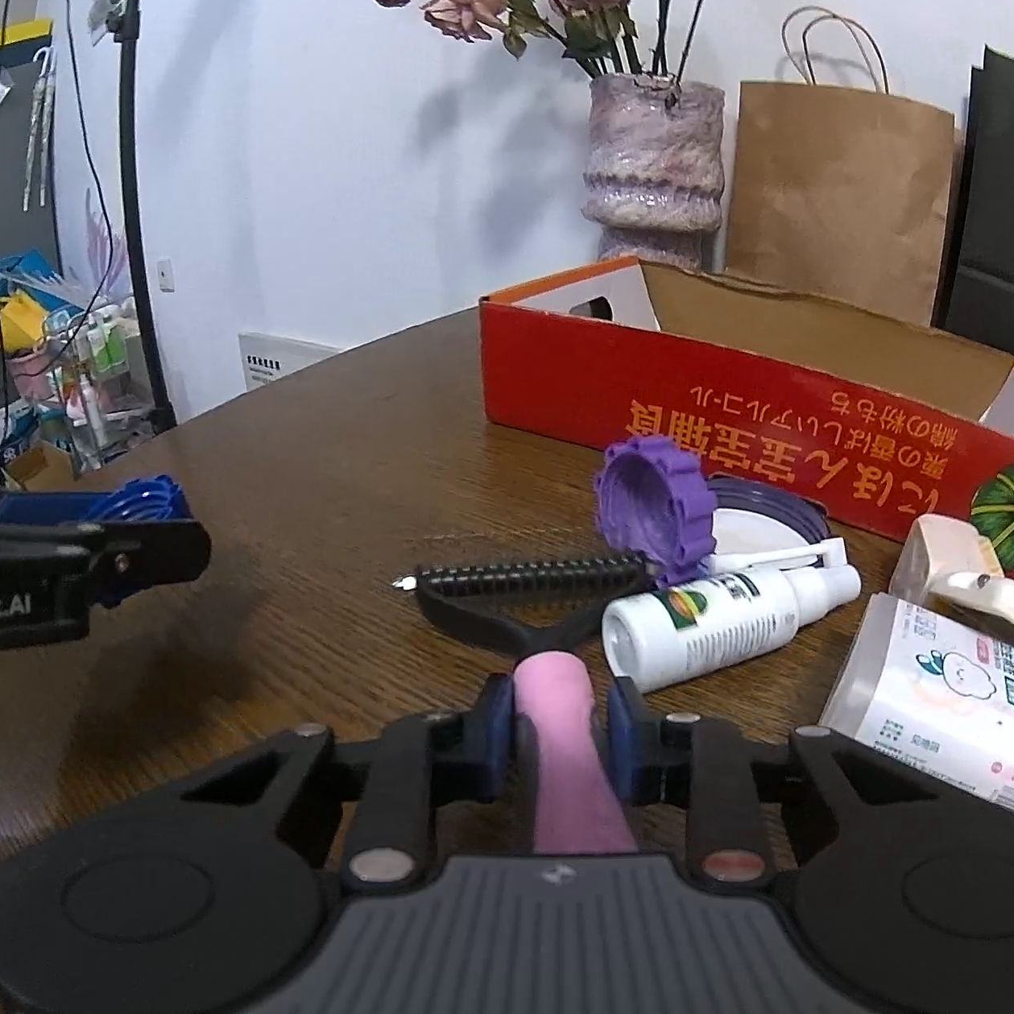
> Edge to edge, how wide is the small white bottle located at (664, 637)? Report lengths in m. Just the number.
0.027
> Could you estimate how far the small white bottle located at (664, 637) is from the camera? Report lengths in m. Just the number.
0.162
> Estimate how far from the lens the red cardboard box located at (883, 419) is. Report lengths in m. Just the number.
0.223
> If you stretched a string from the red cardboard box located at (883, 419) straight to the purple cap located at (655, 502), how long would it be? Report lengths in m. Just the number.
0.116
